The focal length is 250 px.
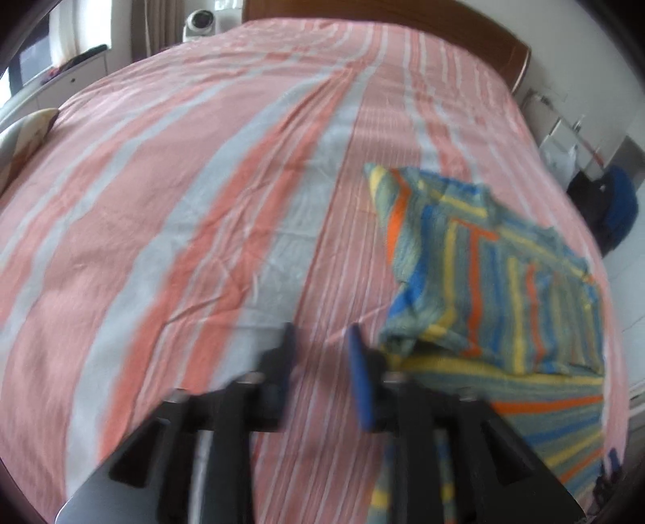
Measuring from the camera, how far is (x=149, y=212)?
0.14 m

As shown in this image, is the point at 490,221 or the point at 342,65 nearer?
the point at 490,221

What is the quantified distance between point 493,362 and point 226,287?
166mm

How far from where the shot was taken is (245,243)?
14.0 centimetres

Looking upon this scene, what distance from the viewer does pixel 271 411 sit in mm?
67

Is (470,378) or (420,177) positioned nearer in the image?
(470,378)

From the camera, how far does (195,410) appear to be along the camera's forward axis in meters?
0.07

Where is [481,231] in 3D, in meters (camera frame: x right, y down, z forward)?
(0.151, -0.034, 0.196)

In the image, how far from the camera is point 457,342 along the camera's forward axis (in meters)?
0.12

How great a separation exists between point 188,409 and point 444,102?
738mm

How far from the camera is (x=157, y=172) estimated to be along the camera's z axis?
15.8cm

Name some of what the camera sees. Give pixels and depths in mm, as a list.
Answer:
- striped shirt (496,278): 164 mm

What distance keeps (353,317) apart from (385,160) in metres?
0.16

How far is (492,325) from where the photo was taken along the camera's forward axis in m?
0.14

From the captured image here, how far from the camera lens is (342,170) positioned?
19.3 centimetres

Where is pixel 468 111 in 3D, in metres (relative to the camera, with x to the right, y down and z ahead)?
(0.428, -0.449, 0.519)

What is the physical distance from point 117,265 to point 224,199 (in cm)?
8.4
